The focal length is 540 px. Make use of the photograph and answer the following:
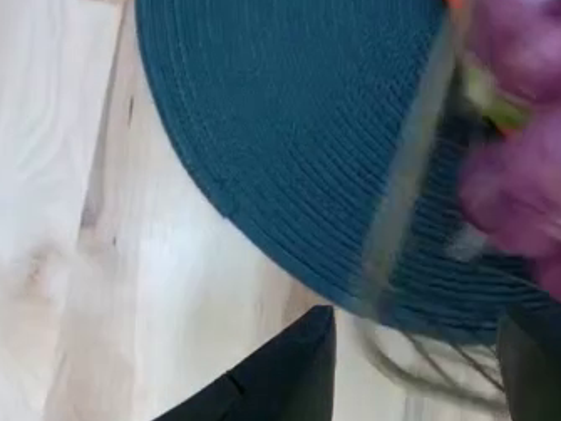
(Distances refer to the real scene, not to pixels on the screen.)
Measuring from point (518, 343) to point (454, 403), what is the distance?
215 millimetres

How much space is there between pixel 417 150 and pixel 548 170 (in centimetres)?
12.8

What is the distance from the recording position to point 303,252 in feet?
0.920

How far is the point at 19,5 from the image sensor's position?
287 mm

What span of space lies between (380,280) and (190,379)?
108mm

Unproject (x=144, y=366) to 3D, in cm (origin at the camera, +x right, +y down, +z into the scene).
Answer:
(-6.5, 7.6, 27.4)

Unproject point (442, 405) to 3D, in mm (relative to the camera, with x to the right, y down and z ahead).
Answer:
(87, 105, 279)

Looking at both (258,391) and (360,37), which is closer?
(258,391)

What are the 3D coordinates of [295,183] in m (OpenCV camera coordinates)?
(0.009, -0.014, 0.283)

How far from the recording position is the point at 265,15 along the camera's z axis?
292 mm

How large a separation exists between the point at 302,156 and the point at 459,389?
0.496 ft

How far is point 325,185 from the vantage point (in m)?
0.284

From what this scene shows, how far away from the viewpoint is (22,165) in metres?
0.280

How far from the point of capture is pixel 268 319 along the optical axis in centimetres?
27.9

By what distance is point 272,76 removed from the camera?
28.8 cm

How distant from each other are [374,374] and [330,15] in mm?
192

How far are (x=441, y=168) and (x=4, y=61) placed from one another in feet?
0.730

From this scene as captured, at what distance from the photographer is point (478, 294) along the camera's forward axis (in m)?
0.283

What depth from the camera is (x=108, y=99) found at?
0.285 meters

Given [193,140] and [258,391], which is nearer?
[258,391]

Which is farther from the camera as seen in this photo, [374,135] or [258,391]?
[374,135]
